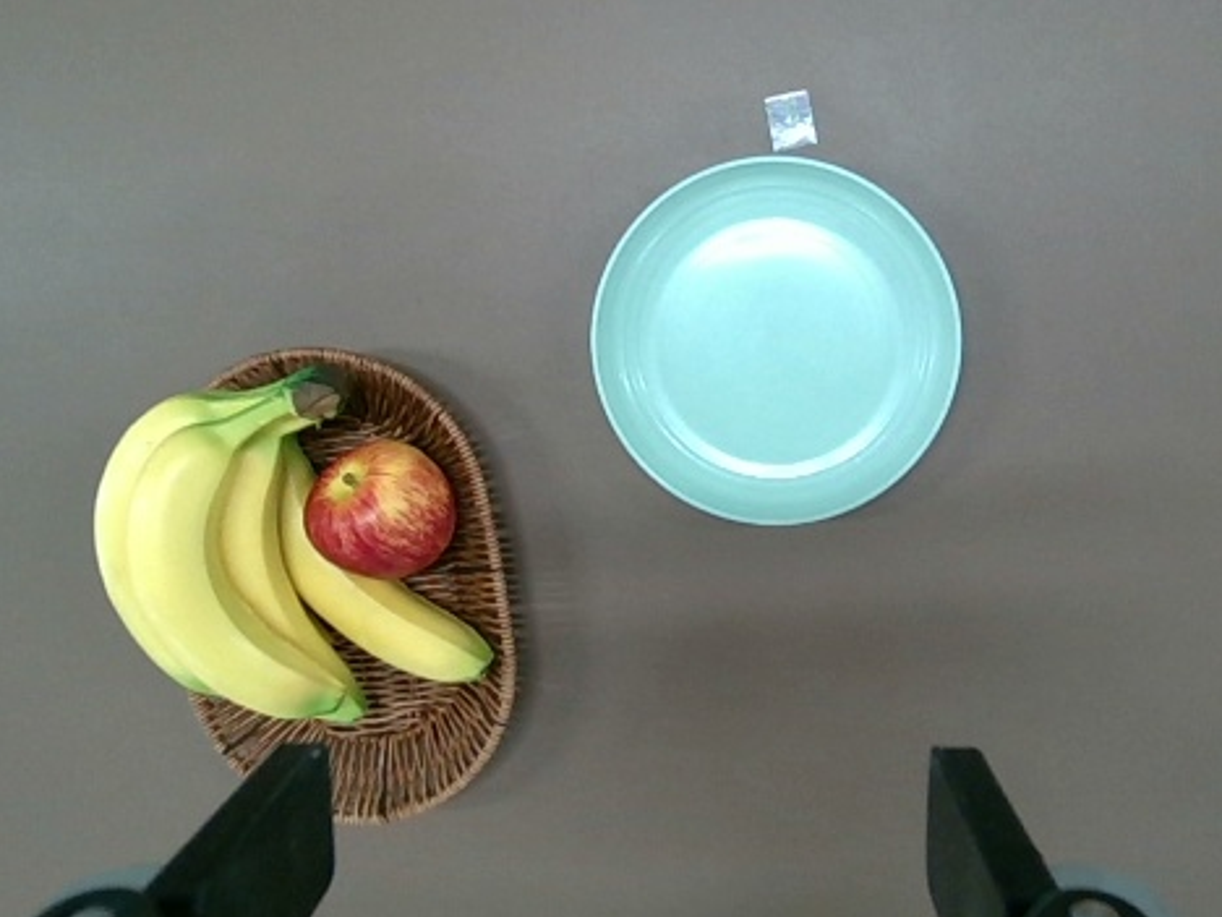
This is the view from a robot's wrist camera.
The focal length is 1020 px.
what is distance between the plate at pixel [774, 320] and the small tag at pixel [789, 118]
A. 1.1 inches
B. 1.8 inches
C. 4.3 inches
D. 2.8 inches
Answer: C.
I need the width of the plate at pixel [774, 320].
A. 16.2 inches
B. 7.8 inches
Answer: B.
If I'm looking through this camera, how far away is the small tag?
A. 21.6 inches
B. 101.4 inches
C. 46.8 inches
Answer: A.
Let me know the depth of the plate at pixel [774, 320].
A. 21.9 inches
B. 12.3 inches
Answer: A.
